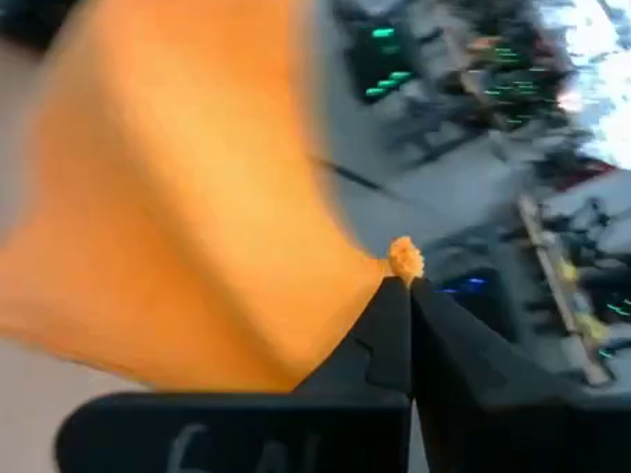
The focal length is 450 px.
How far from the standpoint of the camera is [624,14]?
3470 millimetres

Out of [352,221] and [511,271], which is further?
[511,271]

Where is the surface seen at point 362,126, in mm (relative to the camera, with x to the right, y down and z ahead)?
(391, -897, 3652)

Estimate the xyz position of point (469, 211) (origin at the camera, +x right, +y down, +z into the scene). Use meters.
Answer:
(1.412, -0.229, 4.004)

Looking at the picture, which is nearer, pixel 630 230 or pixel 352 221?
pixel 352 221

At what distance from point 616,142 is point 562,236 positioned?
1.13m

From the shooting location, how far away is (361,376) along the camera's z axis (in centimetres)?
6.4

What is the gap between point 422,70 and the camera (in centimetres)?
394.6

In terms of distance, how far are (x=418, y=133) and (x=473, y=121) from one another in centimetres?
50.1

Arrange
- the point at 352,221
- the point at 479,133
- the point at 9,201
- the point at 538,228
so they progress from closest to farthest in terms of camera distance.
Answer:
the point at 9,201 < the point at 352,221 < the point at 538,228 < the point at 479,133

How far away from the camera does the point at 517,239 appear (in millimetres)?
3543

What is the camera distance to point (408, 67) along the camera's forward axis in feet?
12.84

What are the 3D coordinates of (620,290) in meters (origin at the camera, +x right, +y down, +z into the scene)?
(2.249, 0.400, 3.110)

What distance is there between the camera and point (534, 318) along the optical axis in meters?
3.17

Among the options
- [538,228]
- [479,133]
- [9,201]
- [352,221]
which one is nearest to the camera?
[9,201]

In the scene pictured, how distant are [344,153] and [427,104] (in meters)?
1.27

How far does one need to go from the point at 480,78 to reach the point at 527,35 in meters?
0.51

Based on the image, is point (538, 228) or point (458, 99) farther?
point (458, 99)

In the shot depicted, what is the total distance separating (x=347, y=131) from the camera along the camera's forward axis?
3.38 m

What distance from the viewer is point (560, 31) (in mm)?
3609

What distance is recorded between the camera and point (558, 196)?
383.9 cm

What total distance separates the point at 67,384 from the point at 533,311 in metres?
3.32

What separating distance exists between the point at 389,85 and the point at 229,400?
13.688 ft
